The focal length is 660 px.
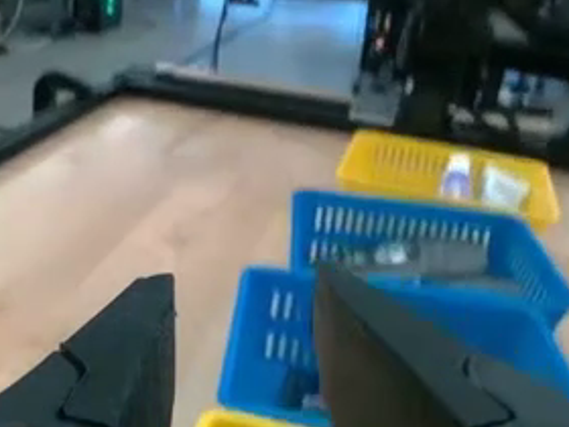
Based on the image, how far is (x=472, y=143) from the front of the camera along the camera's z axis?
0.738 m

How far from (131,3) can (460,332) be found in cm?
573.3

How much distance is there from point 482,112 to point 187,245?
1.465 ft

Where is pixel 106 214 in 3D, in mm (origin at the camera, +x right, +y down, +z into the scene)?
(-143, 1, 513)

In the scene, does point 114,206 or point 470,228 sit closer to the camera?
point 470,228

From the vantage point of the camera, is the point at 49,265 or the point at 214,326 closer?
the point at 214,326

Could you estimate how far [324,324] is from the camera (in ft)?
0.331

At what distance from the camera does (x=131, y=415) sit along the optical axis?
0.214 feet

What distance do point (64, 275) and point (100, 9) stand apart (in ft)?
16.194

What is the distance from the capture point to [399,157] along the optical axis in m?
0.589

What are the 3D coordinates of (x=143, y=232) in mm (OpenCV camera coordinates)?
(-108, 15, 494)

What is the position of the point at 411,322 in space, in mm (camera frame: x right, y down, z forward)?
(15, 14, 87)

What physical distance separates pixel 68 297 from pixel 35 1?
16.588 feet

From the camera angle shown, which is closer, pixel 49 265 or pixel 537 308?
pixel 537 308

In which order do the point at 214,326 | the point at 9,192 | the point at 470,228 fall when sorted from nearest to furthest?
the point at 214,326 < the point at 470,228 < the point at 9,192

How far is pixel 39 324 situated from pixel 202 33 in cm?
484.4

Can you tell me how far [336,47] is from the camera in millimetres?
4711

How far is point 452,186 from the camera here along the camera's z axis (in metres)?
0.547

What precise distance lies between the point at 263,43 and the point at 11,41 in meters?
1.816

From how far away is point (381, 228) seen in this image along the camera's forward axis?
1.544ft

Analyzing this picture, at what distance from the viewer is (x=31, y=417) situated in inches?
2.31

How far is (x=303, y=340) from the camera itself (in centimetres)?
37.2

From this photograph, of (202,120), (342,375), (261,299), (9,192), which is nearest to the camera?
(342,375)
